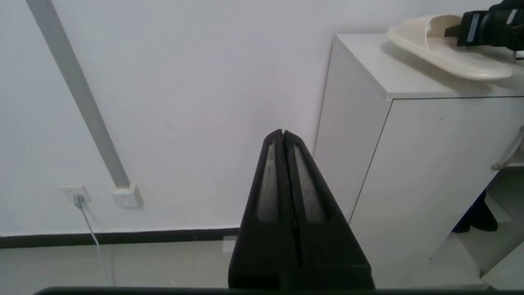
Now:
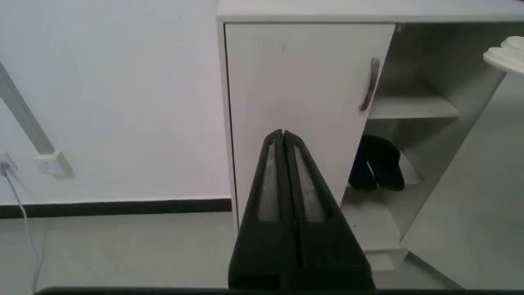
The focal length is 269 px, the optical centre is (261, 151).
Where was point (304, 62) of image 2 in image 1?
[455, 130]
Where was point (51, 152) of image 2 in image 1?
[128, 186]
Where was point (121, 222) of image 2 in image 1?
[186, 248]
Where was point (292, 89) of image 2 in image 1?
[434, 153]
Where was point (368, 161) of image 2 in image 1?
hidden
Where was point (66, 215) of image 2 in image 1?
[131, 242]
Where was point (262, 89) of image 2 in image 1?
[406, 155]
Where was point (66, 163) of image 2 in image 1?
[140, 195]
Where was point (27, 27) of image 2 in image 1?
[128, 75]
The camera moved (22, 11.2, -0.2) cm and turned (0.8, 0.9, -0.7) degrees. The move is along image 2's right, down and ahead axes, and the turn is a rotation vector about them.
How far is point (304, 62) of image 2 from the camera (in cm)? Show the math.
In image 1: (455, 130)
Lens distortion: small
Without the rotation = (455, 130) rotated by (-0.8, -0.9, 0.7) degrees = (449, 136)
Disparity in x = 449 - 304 = 145 px
Pixels from centre = 449 - 261 = 188 px
Depth = (focal length * move right - pixels from centre * move ahead) / disparity = (269 * 22 - 188 * (-0.2)) / 145 = (5918 - (-37.6)) / 145 = 5955.6 / 145 = 41.1 cm
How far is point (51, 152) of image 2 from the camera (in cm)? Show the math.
In image 1: (128, 186)
Lens distortion: small
Without the rotation = (128, 186) rotated by (-0.8, -0.9, 0.7) degrees = (122, 188)
Disparity in x = 122 - 51 = 71 px
Pixels from centre = 122 - 261 = -139 px
Depth = (focal length * move right - pixels from centre * move ahead) / disparity = (269 * 22 - (-139) * (-0.2)) / 71 = (5918 - 27.8) / 71 = 5890.2 / 71 = 83.0 cm
